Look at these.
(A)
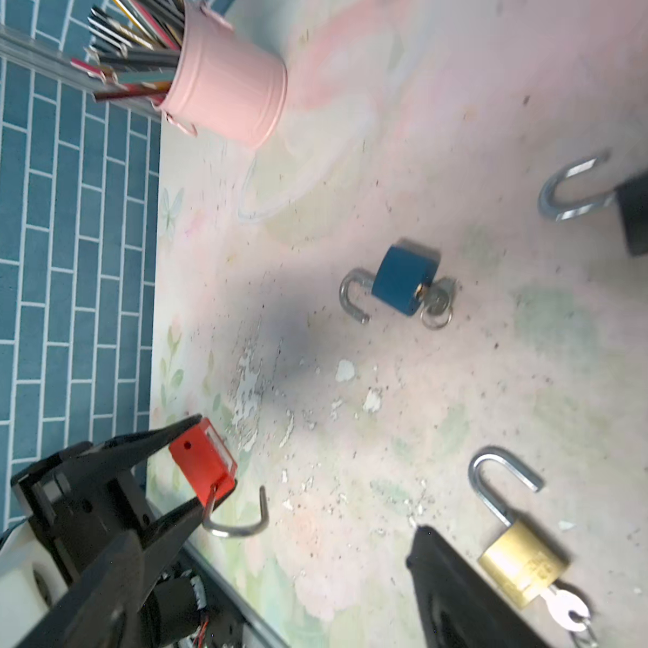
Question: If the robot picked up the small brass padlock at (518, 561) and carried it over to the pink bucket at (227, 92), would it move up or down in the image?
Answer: up

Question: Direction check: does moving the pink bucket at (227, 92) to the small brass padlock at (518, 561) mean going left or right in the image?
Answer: right

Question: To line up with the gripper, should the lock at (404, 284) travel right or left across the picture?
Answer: left

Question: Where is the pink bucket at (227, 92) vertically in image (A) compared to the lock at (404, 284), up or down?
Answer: up

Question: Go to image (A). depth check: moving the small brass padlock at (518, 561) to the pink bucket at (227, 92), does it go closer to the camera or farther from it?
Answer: farther

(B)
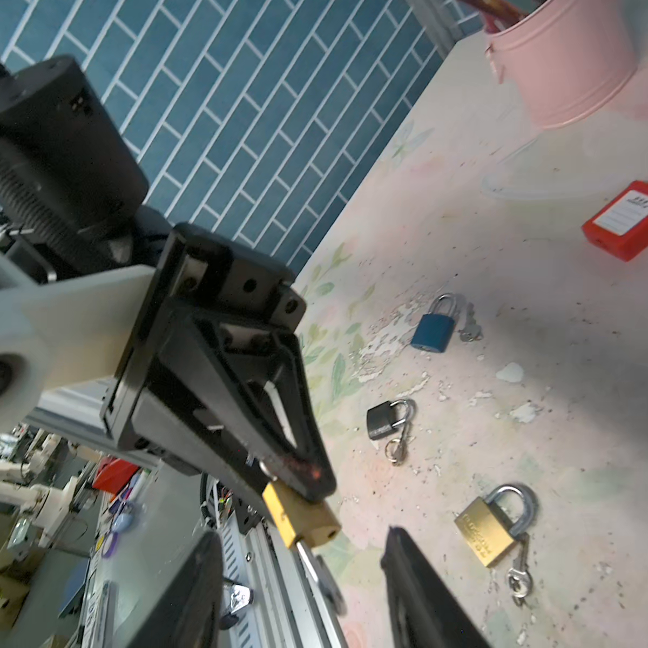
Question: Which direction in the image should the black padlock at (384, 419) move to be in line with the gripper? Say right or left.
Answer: left

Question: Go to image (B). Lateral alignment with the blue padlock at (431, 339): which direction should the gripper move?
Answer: right

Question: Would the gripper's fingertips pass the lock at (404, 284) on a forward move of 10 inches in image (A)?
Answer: Yes.

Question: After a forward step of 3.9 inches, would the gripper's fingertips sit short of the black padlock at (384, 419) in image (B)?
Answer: Yes.

